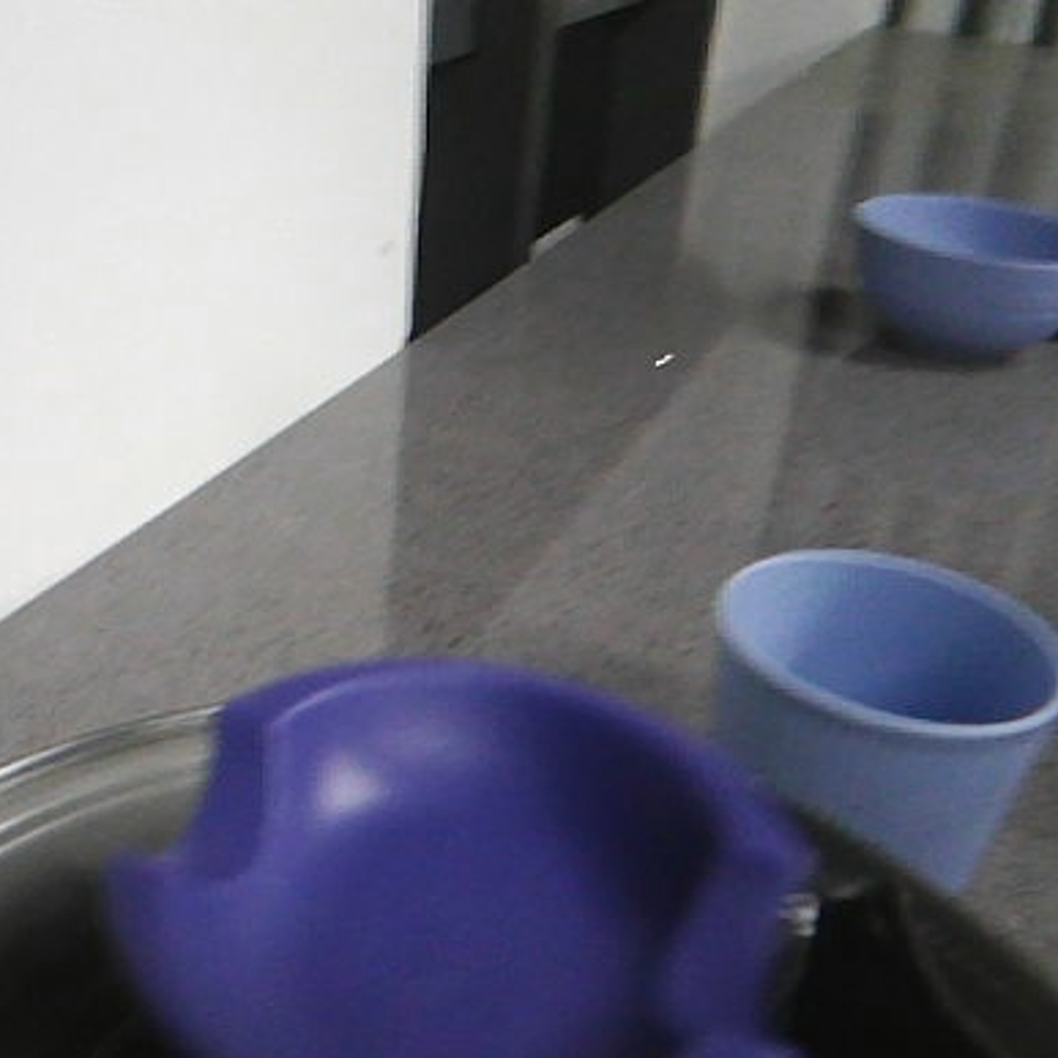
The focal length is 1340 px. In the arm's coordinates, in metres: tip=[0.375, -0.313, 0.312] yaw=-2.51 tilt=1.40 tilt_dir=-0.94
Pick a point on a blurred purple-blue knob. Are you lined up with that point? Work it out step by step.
Blurred purple-blue knob: pixel (463, 903)
Going straight down, the gripper lands at: (379, 984)
Error right in the image ≈ 0.006 m
Error up in the image ≈ 0.005 m
Image right, in the arm's axes = (cos(yaw), sin(yaw)) = (cos(-2.51), sin(-2.51)) = (-0.807, -0.590)
Image up, in the arm's axes = (-sin(yaw), cos(yaw)) = (0.590, -0.807)
Move = error right × image right + error up × image up = 0.006 × (-0.807, -0.590) + 0.005 × (0.590, -0.807) = (-0.002, -0.008) m
New position = tip + move = (0.375, -0.313) + (-0.002, -0.008) = (0.373, -0.321) m
Length of the move = √((-0.002)² + (-0.008)²) = 0.008 m
Lined up (within 0.02 m)? 0.008 < 0.02, so yes
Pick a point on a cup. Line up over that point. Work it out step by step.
Cup: pixel (889, 684)
Going straight down, the gripper lands at: (379, 984)
Error right in the image ≈ 0.140 m
Error up in the image ≈ 0.213 m
Image right, in the arm's axes = (cos(yaw), sin(yaw)) = (cos(-2.51), sin(-2.51)) = (-0.807, -0.590)
Image up, in the arm's axes = (-sin(yaw), cos(yaw)) = (0.590, -0.807)
Move = error right × image right + error up × image up = 0.140 × (-0.807, -0.590) + 0.213 × (0.590, -0.807) = (0.013, -0.254) m
New position = tip + move = (0.375, -0.313) + (0.013, -0.254) = (0.388, -0.567) m
Length of the move = √(0.013² + (-0.254)²) = 0.254 m
Already lined up (within 0.02 m)? 0.254 ≥ 0.02, so no
